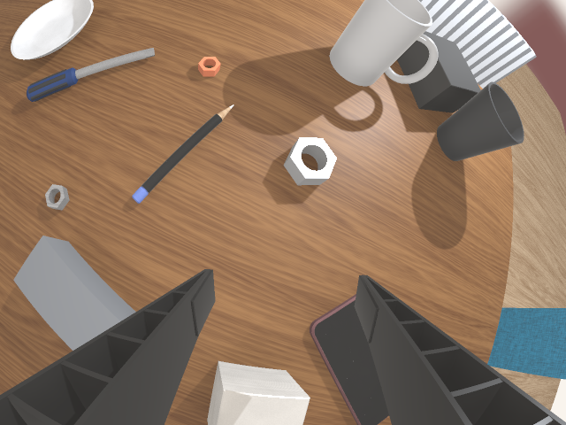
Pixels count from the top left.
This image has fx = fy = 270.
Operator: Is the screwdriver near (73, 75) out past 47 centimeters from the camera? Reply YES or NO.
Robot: NO
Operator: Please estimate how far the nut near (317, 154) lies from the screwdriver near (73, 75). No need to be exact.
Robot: 26 centimeters
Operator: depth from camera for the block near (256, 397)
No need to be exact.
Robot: 15 centimeters
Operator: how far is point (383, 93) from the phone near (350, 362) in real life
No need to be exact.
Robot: 30 centimeters
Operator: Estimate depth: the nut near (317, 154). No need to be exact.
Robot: 25 centimeters
